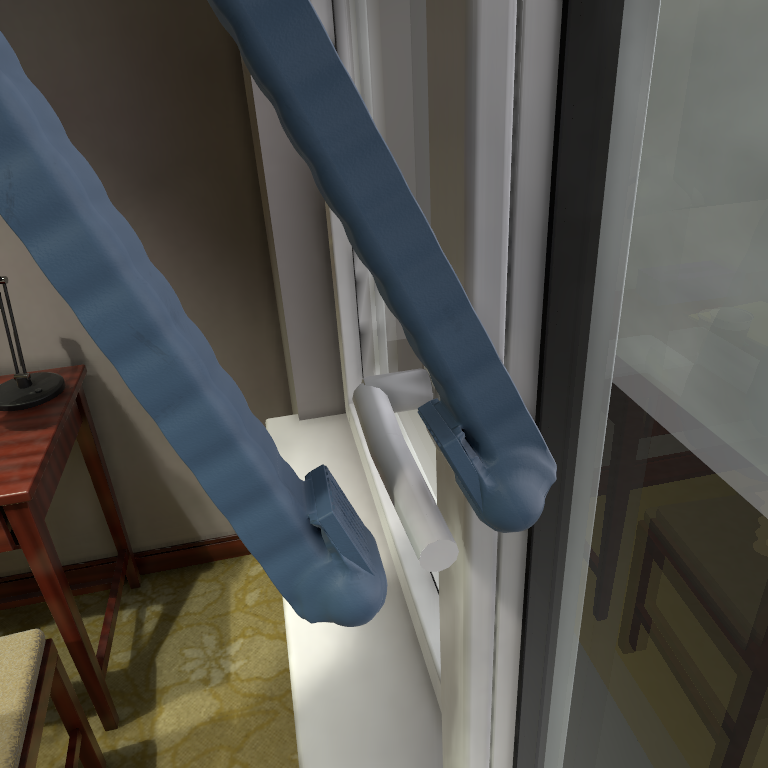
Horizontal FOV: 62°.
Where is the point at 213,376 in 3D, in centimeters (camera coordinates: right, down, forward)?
(-5.3, -0.2, 20.0)

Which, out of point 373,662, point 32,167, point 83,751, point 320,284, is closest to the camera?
point 32,167

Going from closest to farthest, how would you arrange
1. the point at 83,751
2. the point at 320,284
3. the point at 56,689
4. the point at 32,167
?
the point at 32,167 < the point at 320,284 < the point at 56,689 < the point at 83,751

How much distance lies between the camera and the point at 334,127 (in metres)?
0.176

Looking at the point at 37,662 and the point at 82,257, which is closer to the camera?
the point at 82,257

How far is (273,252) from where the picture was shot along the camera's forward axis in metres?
1.151

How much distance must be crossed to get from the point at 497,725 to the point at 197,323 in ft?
4.846

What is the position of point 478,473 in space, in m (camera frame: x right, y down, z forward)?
(0.031, 0.030, 0.213)

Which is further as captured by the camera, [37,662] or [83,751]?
[83,751]

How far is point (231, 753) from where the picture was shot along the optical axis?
1.529m

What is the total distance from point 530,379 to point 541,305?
3.8 centimetres

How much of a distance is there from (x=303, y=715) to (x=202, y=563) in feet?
5.085

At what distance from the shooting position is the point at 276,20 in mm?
166

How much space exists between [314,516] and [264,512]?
0.016 metres

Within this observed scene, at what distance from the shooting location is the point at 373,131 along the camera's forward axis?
0.585ft

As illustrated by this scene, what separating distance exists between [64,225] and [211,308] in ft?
5.263

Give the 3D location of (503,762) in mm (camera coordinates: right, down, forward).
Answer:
(85, 269, 457)

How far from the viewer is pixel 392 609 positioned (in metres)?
0.765

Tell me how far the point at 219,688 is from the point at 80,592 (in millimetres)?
493

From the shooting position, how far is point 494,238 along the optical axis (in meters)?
0.272

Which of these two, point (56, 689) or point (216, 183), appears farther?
point (216, 183)

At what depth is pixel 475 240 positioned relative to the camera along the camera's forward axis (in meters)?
0.272

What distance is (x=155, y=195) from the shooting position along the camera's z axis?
1.565 m
